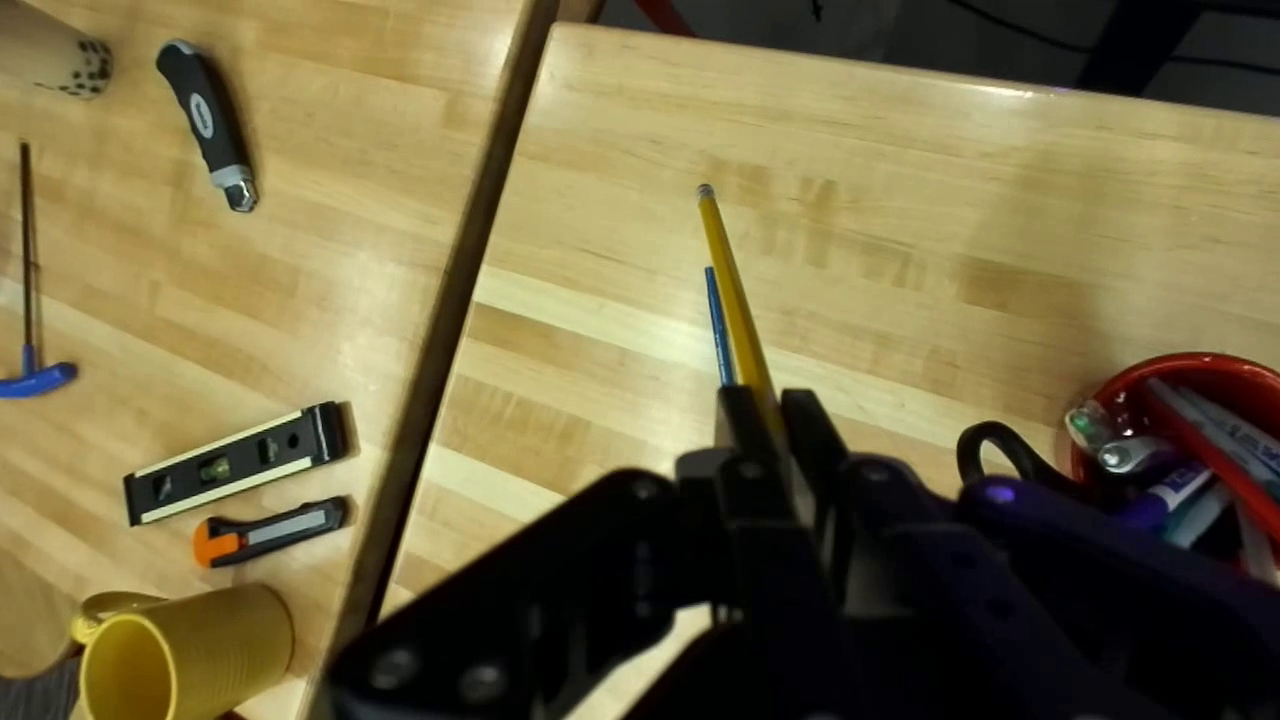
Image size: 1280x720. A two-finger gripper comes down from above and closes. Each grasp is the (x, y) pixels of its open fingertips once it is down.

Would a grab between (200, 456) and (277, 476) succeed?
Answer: No

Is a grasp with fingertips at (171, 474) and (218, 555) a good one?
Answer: No

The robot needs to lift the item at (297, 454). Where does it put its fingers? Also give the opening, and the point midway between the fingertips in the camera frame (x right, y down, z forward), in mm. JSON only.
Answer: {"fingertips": [[225, 429], [240, 508]], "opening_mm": 64, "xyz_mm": [-320, 85, 575]}

